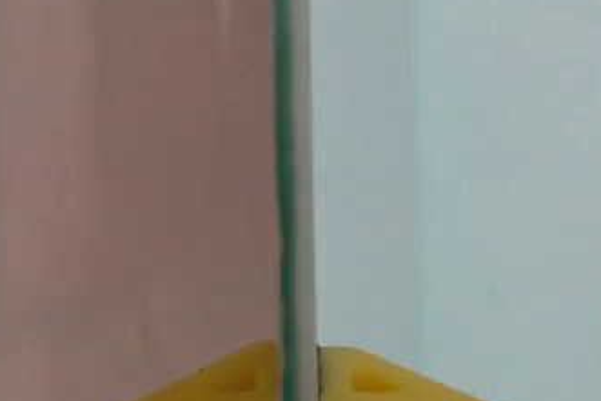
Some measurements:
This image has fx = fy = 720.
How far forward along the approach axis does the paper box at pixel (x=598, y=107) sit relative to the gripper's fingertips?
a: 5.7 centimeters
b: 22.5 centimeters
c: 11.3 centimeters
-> c
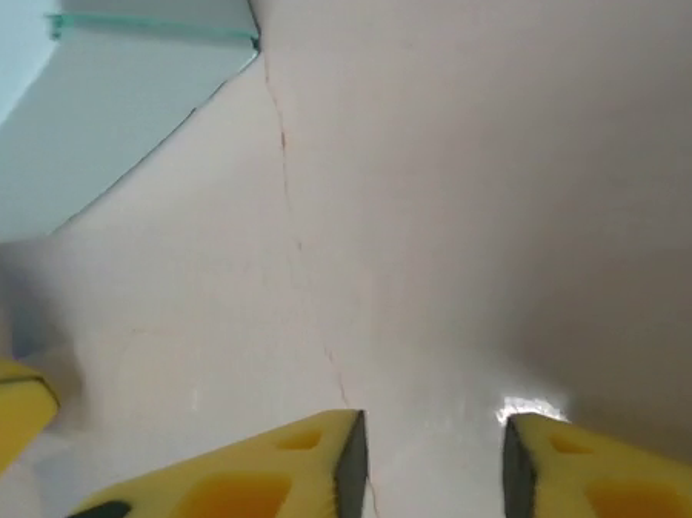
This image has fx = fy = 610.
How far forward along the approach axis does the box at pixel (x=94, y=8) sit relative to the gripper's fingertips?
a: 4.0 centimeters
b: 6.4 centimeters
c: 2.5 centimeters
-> a
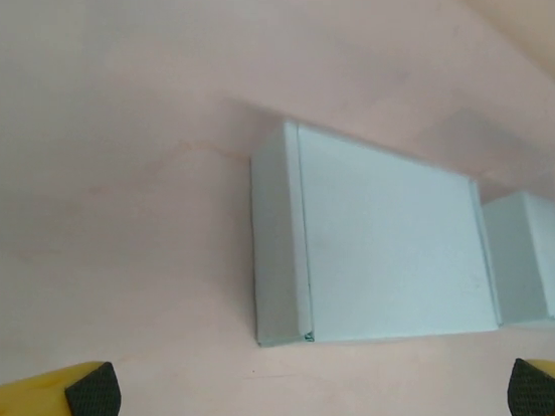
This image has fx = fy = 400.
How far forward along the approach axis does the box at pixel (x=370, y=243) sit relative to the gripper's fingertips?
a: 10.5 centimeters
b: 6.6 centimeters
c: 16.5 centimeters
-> a
